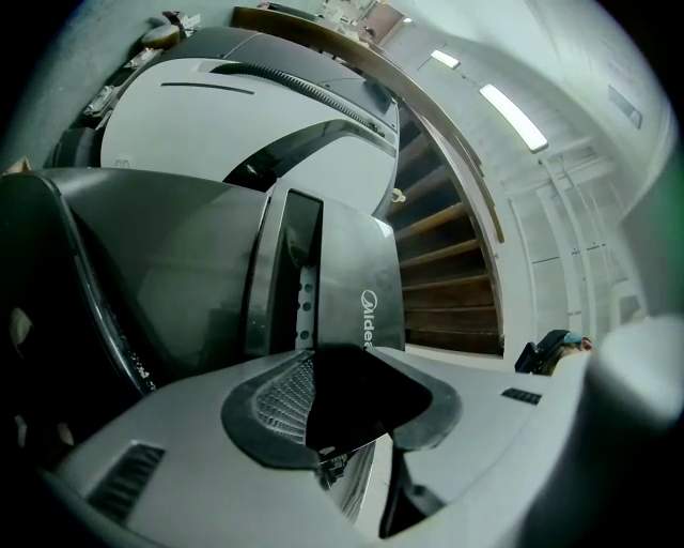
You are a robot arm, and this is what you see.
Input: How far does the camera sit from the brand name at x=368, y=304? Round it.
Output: approx. 12 cm
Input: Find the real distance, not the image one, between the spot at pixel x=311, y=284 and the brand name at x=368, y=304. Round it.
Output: approx. 4 cm
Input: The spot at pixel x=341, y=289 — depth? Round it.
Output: approx. 12 cm
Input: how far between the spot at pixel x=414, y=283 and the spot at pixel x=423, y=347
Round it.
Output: approx. 77 cm
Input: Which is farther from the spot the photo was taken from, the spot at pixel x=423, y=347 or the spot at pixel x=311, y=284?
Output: the spot at pixel x=423, y=347
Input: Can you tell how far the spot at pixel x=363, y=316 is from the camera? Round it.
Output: approx. 12 cm
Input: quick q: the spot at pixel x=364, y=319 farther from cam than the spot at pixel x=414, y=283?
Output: no
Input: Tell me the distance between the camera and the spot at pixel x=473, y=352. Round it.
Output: approx. 119 cm
